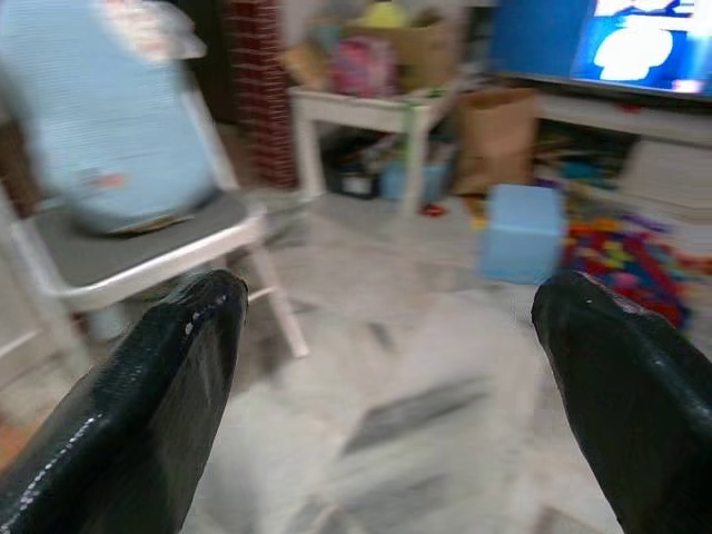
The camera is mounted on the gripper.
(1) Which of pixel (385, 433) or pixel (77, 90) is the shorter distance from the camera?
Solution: Between pixel (385, 433) and pixel (77, 90), the one that comes first in depth is pixel (77, 90).
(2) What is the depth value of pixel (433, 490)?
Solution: As far as I can tell, pixel (433, 490) is 84.0 cm from the camera.
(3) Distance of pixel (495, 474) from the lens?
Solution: The distance between the lens and pixel (495, 474) is 85.7 cm.
